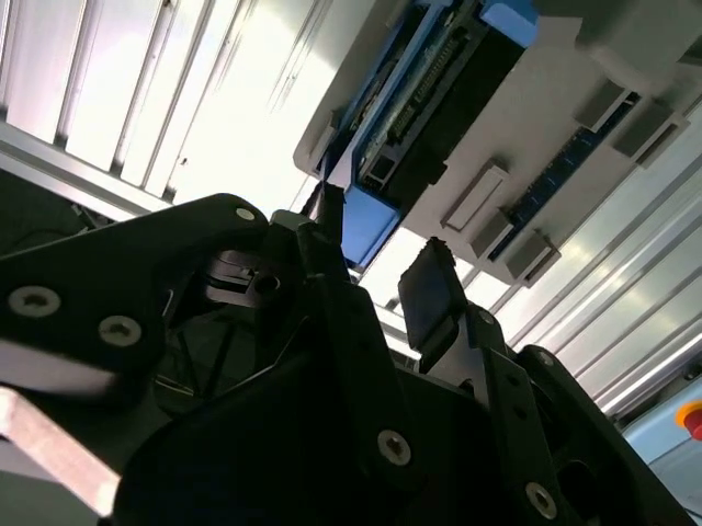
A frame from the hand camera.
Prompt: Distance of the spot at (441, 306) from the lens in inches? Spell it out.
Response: Five inches

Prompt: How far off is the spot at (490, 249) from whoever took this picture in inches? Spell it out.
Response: Twelve inches

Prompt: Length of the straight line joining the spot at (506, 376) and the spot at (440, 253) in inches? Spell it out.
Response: Two inches

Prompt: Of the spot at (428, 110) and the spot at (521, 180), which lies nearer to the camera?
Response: The spot at (428, 110)

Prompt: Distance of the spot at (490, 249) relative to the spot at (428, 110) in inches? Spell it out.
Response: Seven inches

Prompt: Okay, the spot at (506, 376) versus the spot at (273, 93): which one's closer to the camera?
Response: The spot at (506, 376)

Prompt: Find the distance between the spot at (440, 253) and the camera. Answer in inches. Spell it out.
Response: Six inches

